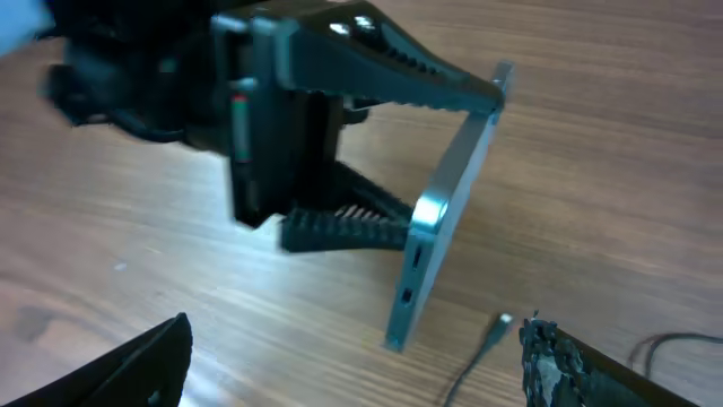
Distance between end-effector fingertips and the phone at (445, 215)? Answer in a sentence. The gap between the jaw tips and the phone at (445, 215) is about 1.5 in.
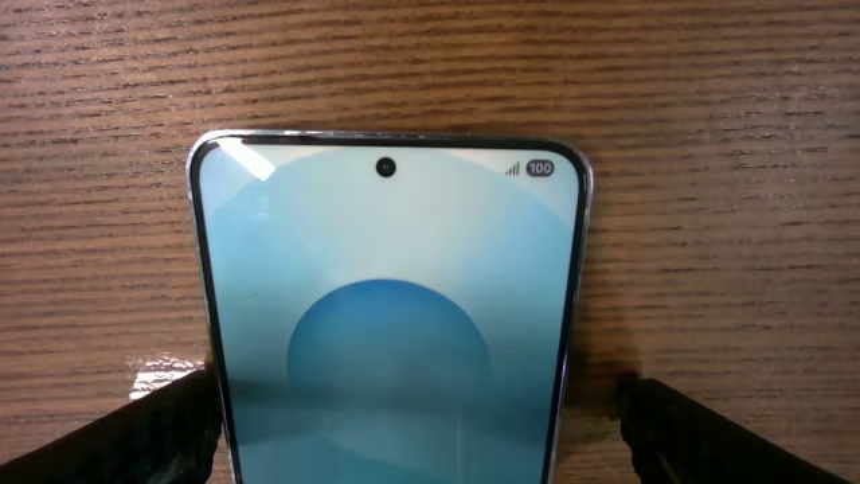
Distance between end-effector fingertips and the phone at (390, 309)? Answer in a sentence. The gap between the jaw tips and the phone at (390, 309) is about 1.0 in.
